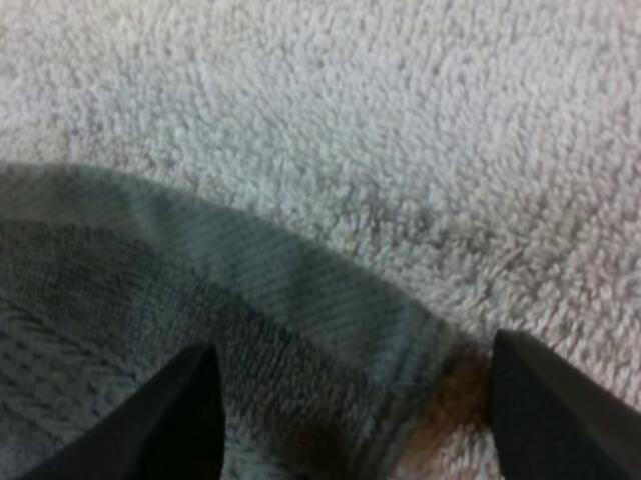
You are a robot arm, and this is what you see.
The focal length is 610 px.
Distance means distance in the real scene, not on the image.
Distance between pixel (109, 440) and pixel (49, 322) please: 7.6 centimeters
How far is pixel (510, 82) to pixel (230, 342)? 7.6 centimeters
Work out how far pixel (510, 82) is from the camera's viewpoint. 10.5 centimeters
